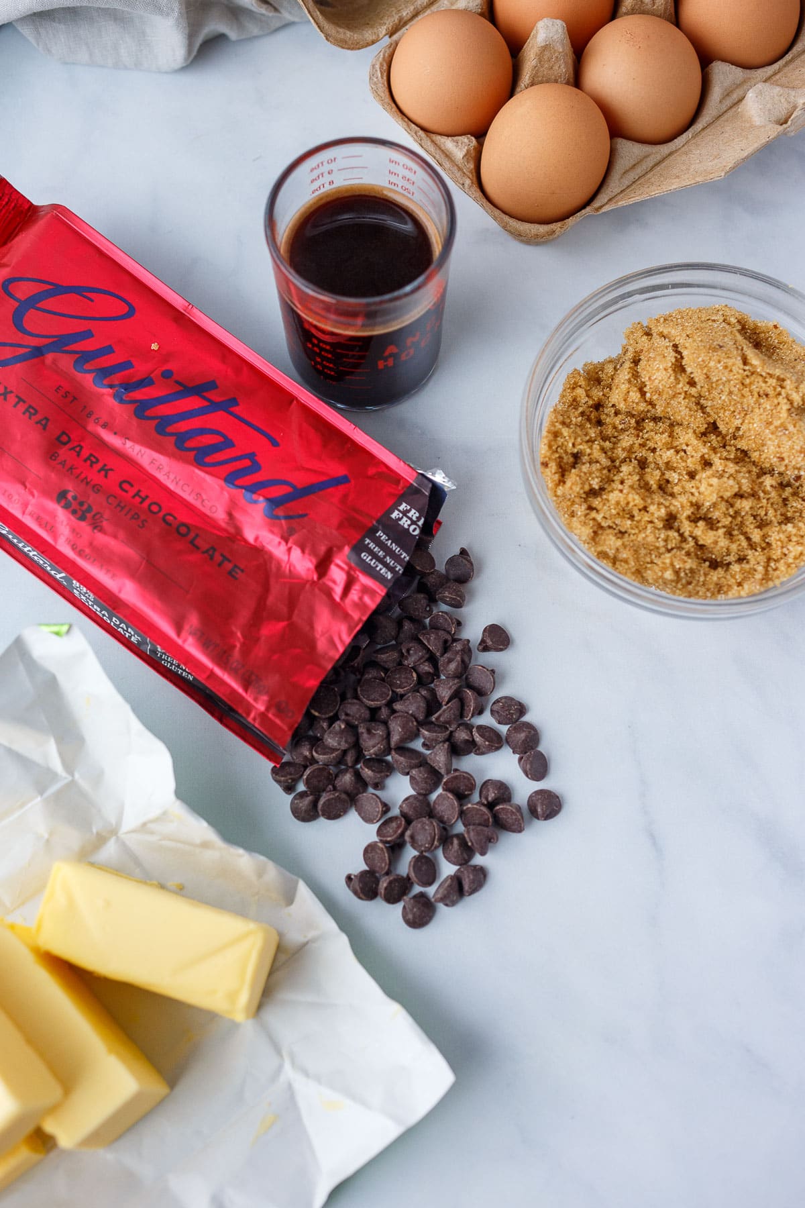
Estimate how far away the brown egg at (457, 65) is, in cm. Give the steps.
Endpoints: (450, 9), (450, 136)
Real size ≈ 4.5 cm
Size in the image = 136 - 9 = 127 px
Focal length ≈ 1670 px
Depth = focal length · real size / size in the image = 1670 · 4.5 / 127 = 59.2 cm
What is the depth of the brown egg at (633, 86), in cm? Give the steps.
Endpoints: (640, 15), (640, 142)
Real size ≈ 4.6 cm
Size in the image = 142 - 15 = 127 px
Depth = focal length · real size / size in the image = 1670 · 4.6 / 127 = 60.5 cm
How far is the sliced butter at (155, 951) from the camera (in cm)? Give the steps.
Endpoints: (42, 902), (268, 977)
Real size ≈ 7.9 cm
Size in the image = √((268 - 42)² + (977 - 902)²) = 238 px
Depth = focal length · real size / size in the image = 1670 · 7.9 / 238 = 55.4 cm
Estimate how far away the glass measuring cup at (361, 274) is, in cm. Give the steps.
Endpoints: (360, 137), (360, 410)
Real size ≈ 9.6 cm
Size in the image = 410 - 137 = 273 px
Depth = focal length · real size / size in the image = 1670 · 9.6 / 273 = 58.7 cm
